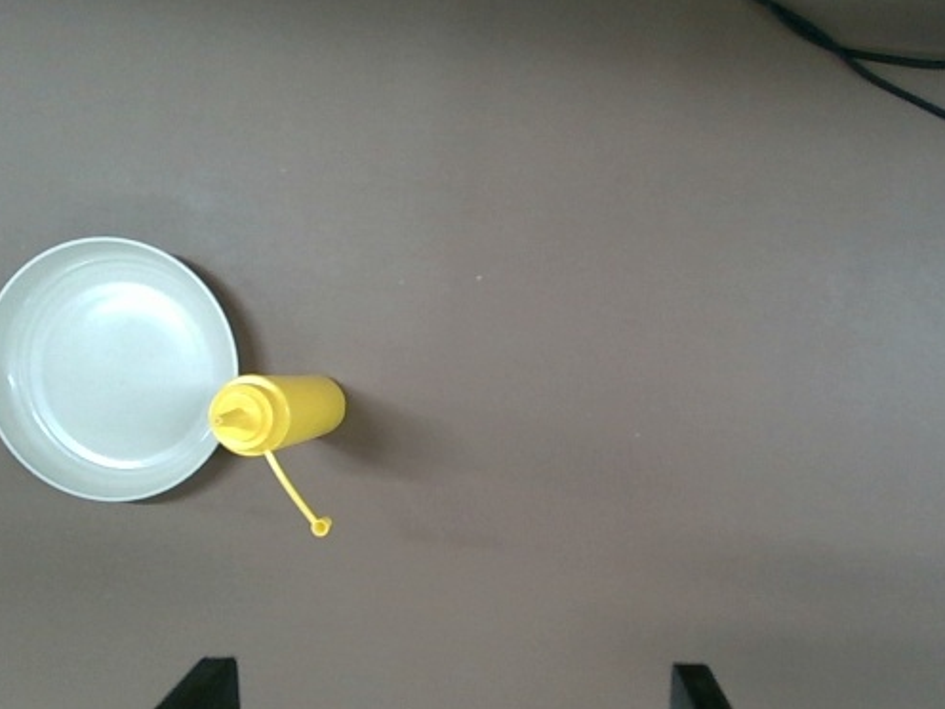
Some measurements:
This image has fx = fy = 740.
wrist camera vertical offset from the tool axis to the yellow squeeze bottle
Answer in a sentence.
Answer: In the wrist view, the vertical jog that puts the tool tip in line with the yellow squeeze bottle is 2.7cm up.
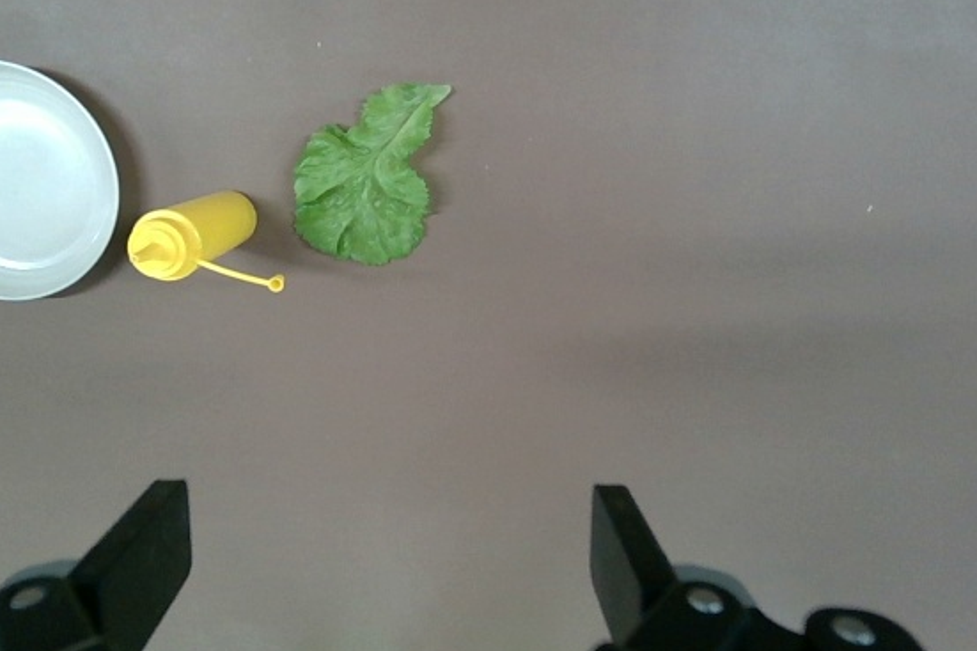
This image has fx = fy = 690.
wrist camera vertical offset from the tool axis to the yellow squeeze bottle
Answer in a sentence.
Answer: In the wrist view, the vertical jog that puts the tool tip in line with the yellow squeeze bottle is 3.5cm up.
